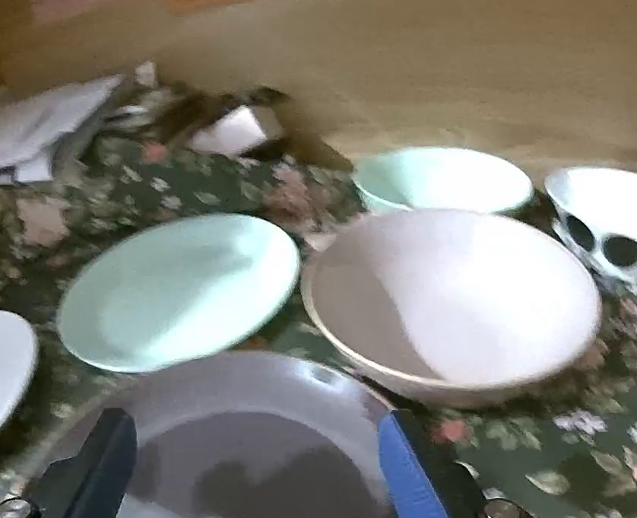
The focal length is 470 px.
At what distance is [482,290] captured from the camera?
285mm

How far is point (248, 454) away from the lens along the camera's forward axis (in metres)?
0.215

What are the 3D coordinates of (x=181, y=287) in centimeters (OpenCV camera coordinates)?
(-10.5, 2.2, 35.1)

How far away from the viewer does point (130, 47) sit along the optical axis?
0.437 meters

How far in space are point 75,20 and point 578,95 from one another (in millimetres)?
518

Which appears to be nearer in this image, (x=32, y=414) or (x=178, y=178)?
(x=32, y=414)

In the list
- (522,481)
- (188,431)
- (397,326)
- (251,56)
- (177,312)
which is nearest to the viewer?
(522,481)

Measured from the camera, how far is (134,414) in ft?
0.762

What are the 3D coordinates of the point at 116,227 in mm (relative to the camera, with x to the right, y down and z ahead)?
(-181, -31, 396)

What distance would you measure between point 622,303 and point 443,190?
19.7 cm

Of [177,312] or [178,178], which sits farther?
[178,178]

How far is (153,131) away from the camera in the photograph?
0.375 meters

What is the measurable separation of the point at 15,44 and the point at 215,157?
34.1 centimetres

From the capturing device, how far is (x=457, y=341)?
0.875 feet

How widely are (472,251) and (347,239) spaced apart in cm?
8.3

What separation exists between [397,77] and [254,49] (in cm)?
13.8

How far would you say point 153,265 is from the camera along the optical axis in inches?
15.10

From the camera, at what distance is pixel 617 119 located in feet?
1.203

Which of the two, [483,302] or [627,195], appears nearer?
[483,302]

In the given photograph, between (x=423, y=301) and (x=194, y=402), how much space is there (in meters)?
0.152

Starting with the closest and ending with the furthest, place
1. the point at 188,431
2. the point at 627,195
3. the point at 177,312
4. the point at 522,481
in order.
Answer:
the point at 522,481, the point at 188,431, the point at 177,312, the point at 627,195

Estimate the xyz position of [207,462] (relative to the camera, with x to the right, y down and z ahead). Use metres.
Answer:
(-0.054, 0.100, 0.212)

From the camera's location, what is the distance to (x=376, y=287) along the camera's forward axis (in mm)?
290
